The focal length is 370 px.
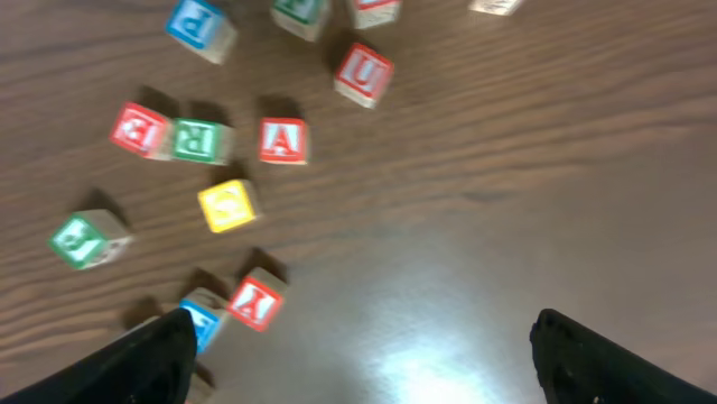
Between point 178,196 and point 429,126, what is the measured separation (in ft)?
0.66

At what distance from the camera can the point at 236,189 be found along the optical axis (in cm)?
25.1

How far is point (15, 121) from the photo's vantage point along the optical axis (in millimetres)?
271

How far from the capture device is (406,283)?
289 mm

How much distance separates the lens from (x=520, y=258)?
0.29 m

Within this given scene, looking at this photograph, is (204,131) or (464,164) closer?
(204,131)

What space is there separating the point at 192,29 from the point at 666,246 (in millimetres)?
399

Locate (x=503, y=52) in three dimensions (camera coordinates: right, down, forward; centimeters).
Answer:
(11.1, -11.7, 28.3)

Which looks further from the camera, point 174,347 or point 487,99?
point 487,99

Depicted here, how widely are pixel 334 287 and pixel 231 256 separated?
0.08 metres

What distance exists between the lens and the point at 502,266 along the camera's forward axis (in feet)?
0.96

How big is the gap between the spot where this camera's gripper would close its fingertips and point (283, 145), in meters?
0.18

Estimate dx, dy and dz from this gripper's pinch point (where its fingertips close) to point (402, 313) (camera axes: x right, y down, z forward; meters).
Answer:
(0.034, 0.055, 0.195)

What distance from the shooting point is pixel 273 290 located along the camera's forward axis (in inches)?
10.14

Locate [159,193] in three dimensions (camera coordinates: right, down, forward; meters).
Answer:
(-0.155, -0.007, 0.278)

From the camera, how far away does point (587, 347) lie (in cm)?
7.2

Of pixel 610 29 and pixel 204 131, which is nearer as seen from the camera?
pixel 204 131

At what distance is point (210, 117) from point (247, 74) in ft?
0.14

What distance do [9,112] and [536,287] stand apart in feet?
1.41

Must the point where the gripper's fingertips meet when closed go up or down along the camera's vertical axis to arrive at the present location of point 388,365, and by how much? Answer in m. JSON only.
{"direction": "down", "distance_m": 0.097}

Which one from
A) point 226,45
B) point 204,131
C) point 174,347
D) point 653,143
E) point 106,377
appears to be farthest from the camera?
point 653,143

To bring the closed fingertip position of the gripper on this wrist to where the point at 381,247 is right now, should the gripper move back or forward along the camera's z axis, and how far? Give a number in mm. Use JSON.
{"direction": "forward", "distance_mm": 192}

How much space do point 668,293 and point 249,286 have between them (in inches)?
13.25

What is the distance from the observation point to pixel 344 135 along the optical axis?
0.923 feet

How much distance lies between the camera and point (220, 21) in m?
0.24

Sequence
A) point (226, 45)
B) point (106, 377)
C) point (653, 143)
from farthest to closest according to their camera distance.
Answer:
point (653, 143), point (226, 45), point (106, 377)

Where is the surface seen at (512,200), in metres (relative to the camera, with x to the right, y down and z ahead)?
(0.120, -0.001, 0.289)
